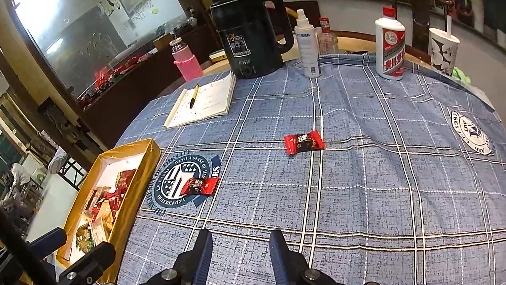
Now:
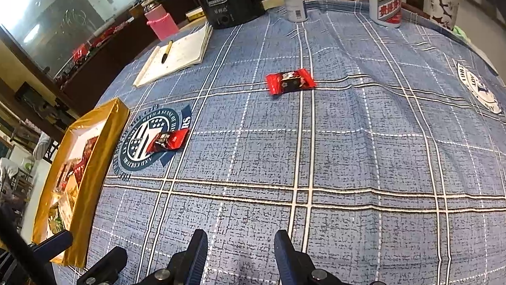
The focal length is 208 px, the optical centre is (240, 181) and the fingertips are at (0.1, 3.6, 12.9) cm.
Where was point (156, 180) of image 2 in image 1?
[189, 218]
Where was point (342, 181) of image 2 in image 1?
[339, 227]
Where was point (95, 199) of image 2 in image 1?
[129, 227]
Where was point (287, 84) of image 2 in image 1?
[301, 145]
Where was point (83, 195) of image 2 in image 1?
[120, 224]
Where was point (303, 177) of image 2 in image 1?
[309, 223]
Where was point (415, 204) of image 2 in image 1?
[396, 244]
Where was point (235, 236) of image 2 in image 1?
[255, 266]
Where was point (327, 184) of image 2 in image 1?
[327, 229]
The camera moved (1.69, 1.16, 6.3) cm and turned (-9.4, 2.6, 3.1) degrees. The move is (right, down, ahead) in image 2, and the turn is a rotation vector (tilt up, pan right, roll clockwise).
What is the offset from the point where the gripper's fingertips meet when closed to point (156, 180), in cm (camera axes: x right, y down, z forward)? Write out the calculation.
In image 1: (189, 218)
Lens distortion: too large to triangulate
Depth ≈ 24.8 cm
Right of the camera ≈ -10.7 cm
Down from the camera ≈ -0.1 cm
Offset = (right, down, depth) - fingertips = (-10.7, -0.1, 24.8) - (0.1, 3.6, 12.9) = (-10.8, -3.7, 11.9) cm
Is that point where the fingertips would close? no
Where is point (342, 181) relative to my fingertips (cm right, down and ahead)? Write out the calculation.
In image 1: (339, 227)
Lens distortion: too large to triangulate
Depth ≈ 17.7 cm
Right of the camera ≈ 9.5 cm
Down from the camera ≈ 0.0 cm
Offset = (right, down, depth) - fingertips = (9.5, 0.0, 17.7) - (0.1, 3.6, 12.9) = (9.4, -3.6, 4.8) cm
Is that point where the fingertips would close? no
